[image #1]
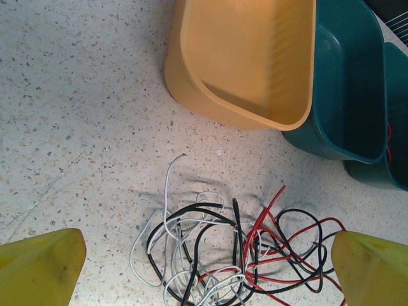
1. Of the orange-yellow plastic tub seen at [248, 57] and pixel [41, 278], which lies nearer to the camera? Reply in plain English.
That would be pixel [41, 278].
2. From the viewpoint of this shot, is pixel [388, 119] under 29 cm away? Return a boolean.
false
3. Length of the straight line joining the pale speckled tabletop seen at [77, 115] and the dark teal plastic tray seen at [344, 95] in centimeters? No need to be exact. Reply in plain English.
My estimate is 40 cm.
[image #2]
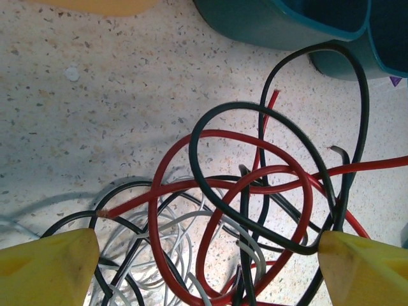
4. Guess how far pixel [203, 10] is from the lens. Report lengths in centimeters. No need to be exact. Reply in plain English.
About 18 cm from the camera.
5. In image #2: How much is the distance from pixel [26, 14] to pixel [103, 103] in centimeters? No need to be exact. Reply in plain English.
roughly 6 cm
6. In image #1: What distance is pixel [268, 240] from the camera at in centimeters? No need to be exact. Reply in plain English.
30 cm.
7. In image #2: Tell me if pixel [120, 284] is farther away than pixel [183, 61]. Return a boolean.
false
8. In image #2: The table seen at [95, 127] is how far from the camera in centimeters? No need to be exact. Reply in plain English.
It's roughly 14 cm from the lens.
